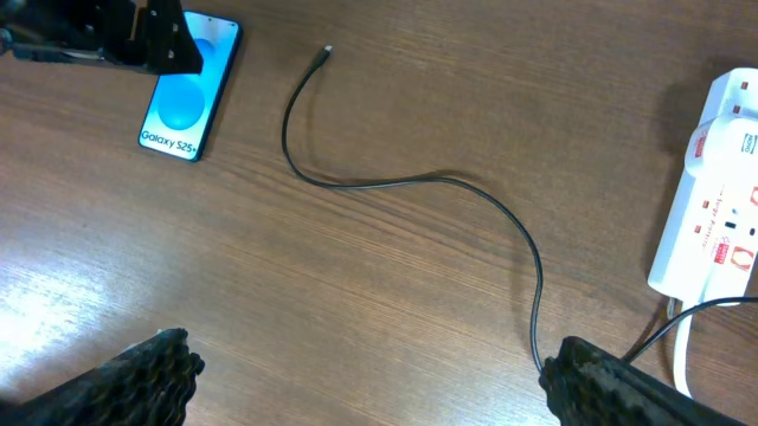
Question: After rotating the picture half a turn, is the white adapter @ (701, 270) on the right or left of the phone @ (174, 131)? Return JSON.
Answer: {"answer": "left"}

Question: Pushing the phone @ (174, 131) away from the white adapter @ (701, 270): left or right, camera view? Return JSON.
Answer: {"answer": "left"}

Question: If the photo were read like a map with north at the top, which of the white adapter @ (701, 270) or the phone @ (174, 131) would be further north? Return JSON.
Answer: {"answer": "the phone"}

